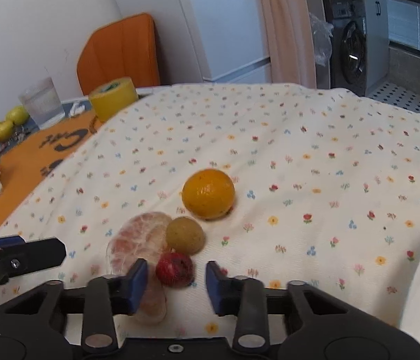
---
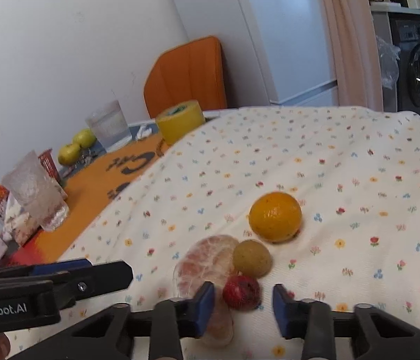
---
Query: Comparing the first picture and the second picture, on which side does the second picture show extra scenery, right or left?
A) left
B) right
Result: A
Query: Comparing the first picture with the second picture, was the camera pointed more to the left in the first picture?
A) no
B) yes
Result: A
